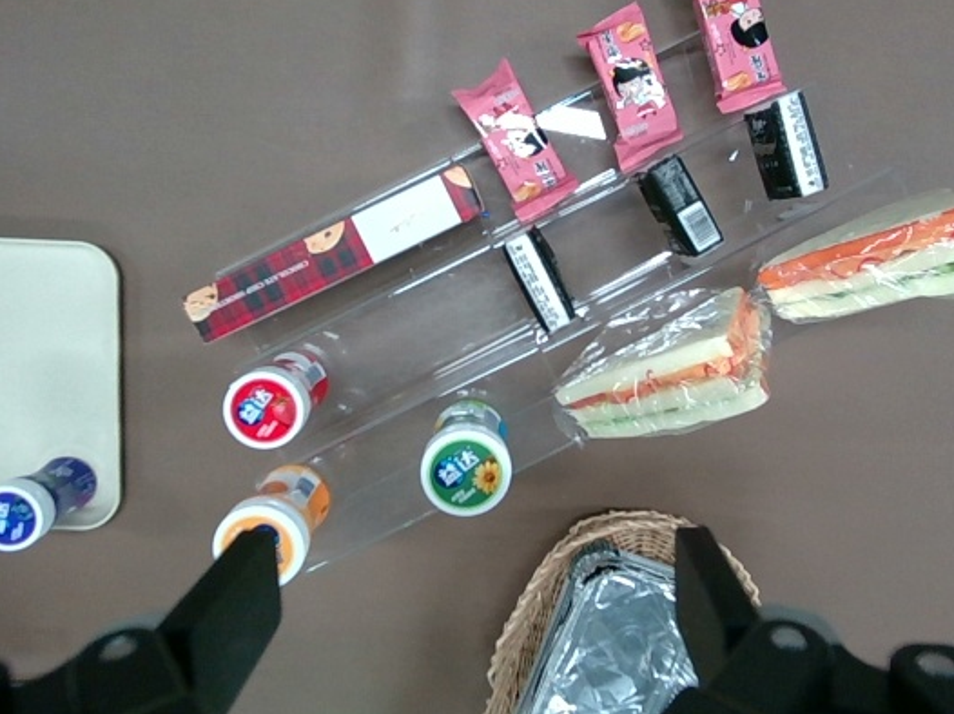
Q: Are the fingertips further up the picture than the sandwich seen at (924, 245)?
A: No
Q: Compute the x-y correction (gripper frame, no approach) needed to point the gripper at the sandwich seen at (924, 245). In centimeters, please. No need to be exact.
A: Right 25 centimeters and up 5 centimeters
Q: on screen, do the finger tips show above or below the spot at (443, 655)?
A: Above
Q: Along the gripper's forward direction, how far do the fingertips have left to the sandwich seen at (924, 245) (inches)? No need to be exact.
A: Roughly 11 inches
